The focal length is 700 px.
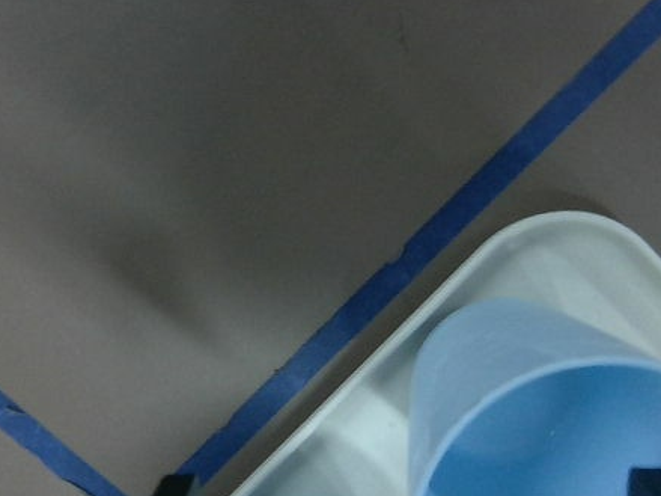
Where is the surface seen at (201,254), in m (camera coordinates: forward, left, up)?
(0.216, 0.040, -0.002)

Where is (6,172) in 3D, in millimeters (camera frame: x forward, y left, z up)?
(210, 96, 22)

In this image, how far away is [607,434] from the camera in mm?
200

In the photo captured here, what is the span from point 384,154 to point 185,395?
0.323 feet

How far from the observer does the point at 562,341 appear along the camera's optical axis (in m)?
0.187

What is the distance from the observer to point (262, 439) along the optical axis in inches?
8.96

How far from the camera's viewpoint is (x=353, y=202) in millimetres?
214

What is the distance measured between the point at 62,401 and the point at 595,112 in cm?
18.8

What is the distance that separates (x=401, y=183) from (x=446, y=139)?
0.062 ft

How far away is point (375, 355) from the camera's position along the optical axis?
216 mm

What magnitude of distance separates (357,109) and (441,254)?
0.052 meters

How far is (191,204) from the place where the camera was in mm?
213

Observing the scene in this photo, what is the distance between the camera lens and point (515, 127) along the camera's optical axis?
210 mm

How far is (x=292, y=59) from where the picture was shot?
205mm

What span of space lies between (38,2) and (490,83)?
13.3 centimetres

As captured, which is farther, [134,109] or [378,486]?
[378,486]

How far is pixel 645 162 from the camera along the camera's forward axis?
0.213 meters

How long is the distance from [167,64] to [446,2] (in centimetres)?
8.4

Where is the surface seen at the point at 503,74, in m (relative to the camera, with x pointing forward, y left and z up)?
(0.207, -0.052, 0.052)

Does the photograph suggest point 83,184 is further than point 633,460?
Yes
